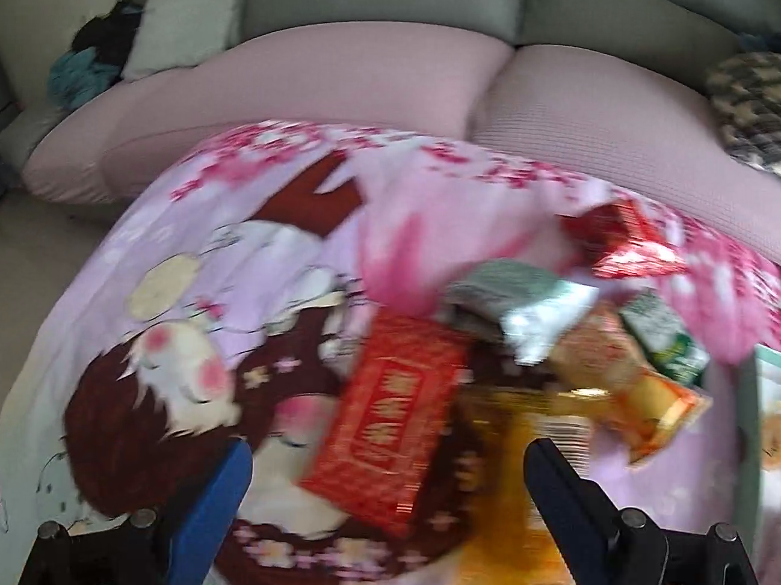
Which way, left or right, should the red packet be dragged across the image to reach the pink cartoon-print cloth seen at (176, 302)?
left
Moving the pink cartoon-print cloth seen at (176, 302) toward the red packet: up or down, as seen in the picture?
down
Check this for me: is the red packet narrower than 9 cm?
yes
